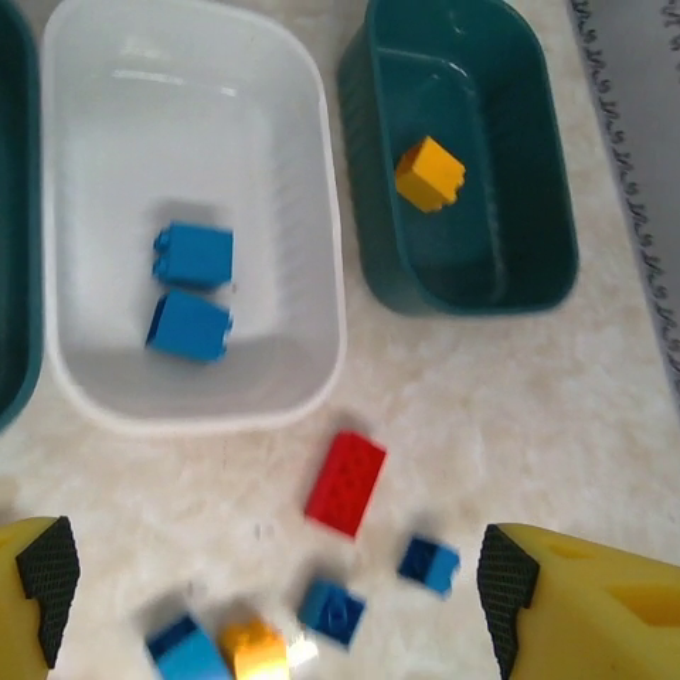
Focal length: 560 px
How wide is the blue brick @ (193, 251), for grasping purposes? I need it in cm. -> 4.4
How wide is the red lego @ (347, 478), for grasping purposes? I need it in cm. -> 3.6
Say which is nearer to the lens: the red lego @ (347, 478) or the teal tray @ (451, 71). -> red lego
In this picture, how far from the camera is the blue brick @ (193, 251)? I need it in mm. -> 328
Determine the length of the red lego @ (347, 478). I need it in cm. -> 6.1
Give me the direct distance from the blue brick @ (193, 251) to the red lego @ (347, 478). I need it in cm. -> 17.4
